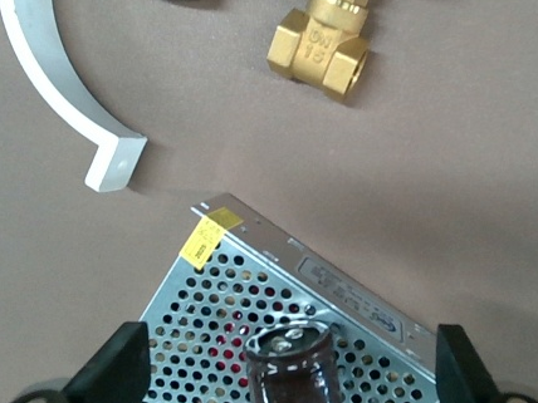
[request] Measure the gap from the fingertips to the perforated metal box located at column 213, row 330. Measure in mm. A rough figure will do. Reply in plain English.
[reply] Measured at the fingertips, my distance to the perforated metal box located at column 213, row 330 is 36 millimetres.
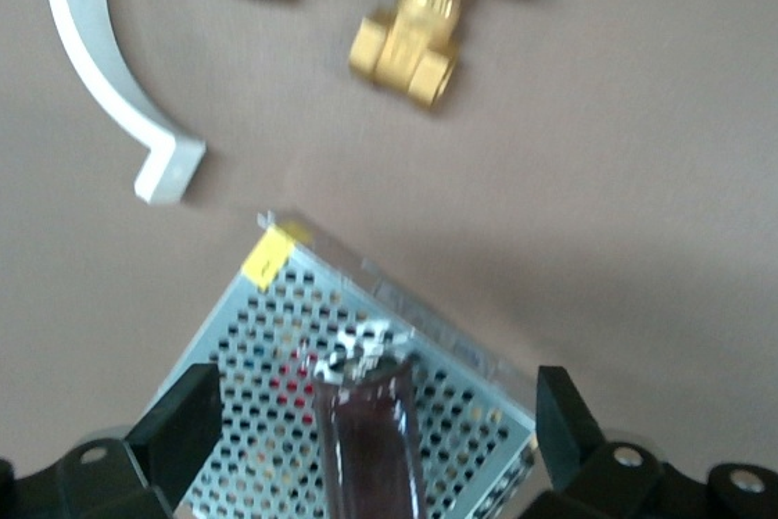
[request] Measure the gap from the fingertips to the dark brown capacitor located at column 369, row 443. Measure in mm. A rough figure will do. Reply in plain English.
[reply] Measured at the fingertips, my distance to the dark brown capacitor located at column 369, row 443 is 14 millimetres.
